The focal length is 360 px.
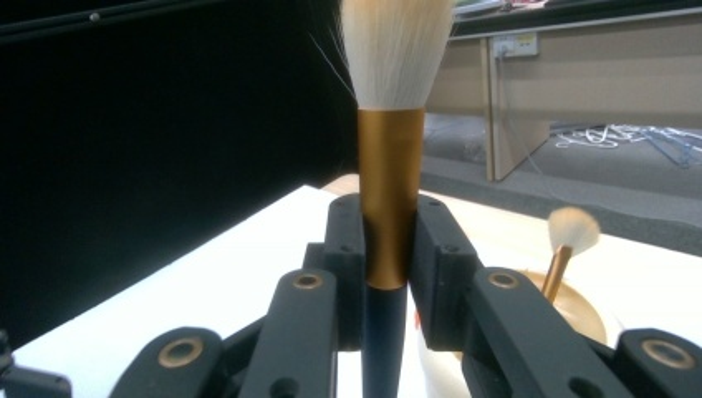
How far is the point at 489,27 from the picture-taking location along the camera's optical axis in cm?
106.4

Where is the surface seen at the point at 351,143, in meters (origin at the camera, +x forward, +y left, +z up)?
(1.490, -0.004, 0.229)

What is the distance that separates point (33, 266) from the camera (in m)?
0.97

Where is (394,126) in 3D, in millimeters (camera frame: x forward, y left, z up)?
(85, -10, 17)

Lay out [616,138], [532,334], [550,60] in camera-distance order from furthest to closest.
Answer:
[616,138]
[550,60]
[532,334]

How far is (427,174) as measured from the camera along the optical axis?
194.1 centimetres

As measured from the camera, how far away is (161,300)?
430 millimetres

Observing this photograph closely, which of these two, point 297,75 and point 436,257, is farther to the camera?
point 297,75

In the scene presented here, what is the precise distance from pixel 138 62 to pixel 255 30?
39.5 centimetres

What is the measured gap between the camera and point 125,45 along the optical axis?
3.292ft

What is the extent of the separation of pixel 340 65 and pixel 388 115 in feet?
4.41

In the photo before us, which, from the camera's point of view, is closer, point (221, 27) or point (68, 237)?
point (68, 237)

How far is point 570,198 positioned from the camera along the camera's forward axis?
4.869 ft

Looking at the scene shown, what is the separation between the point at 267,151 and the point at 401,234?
1.30 metres

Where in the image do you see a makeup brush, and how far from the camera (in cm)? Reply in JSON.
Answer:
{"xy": [391, 191], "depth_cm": 9.0}

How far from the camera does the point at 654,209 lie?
4.319 feet

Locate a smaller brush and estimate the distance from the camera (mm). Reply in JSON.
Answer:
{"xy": [568, 244], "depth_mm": 194}

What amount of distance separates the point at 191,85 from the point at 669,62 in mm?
1492

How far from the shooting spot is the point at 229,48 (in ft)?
3.89
